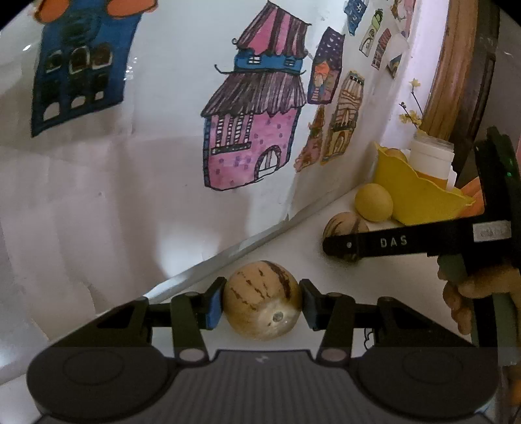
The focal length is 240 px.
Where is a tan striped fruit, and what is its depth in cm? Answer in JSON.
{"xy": [261, 296], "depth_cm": 12.3}
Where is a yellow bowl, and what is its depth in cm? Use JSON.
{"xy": [418, 201], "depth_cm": 31.1}
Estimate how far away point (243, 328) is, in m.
0.124
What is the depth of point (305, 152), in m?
0.185
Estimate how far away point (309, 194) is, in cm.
24.1
